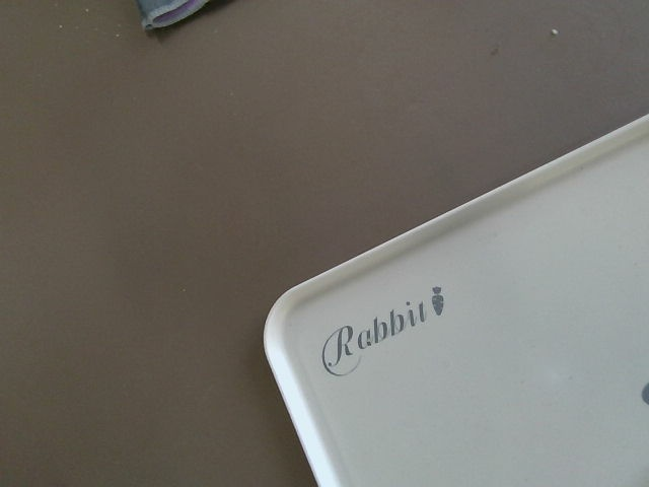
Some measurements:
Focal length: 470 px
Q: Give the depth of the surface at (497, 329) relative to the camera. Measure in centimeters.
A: 28.1
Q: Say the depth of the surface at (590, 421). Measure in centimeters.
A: 26.3
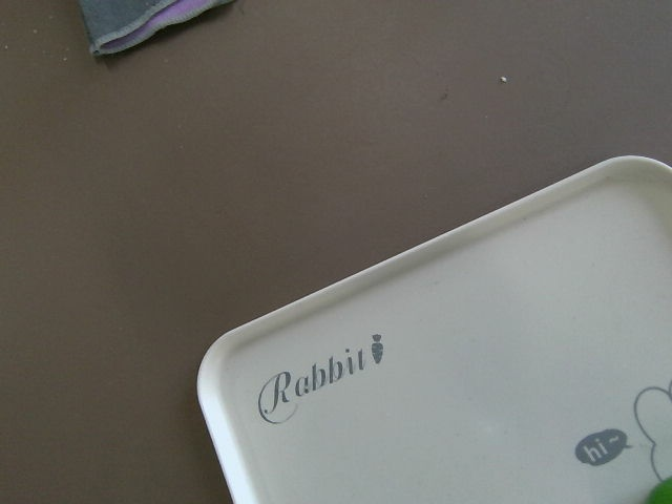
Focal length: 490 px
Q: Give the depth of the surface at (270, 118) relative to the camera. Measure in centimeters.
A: 33.2
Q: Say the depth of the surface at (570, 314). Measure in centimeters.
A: 27.7
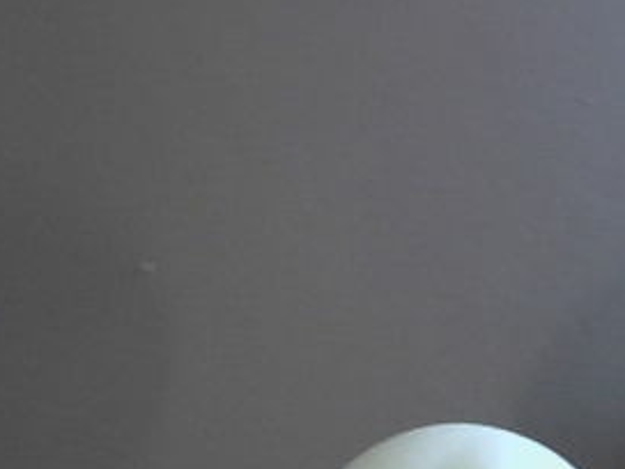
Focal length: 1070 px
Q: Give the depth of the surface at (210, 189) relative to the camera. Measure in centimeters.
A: 26.0
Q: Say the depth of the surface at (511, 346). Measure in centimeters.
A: 28.4
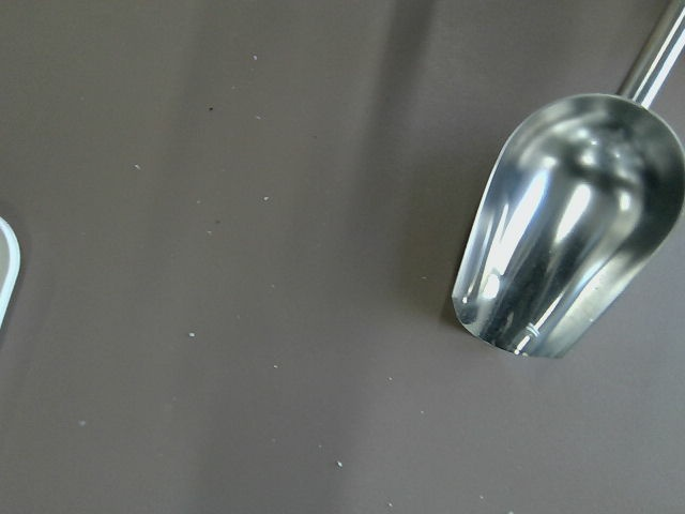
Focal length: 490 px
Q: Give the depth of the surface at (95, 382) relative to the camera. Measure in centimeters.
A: 30.7
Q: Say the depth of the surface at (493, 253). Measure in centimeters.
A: 27.9
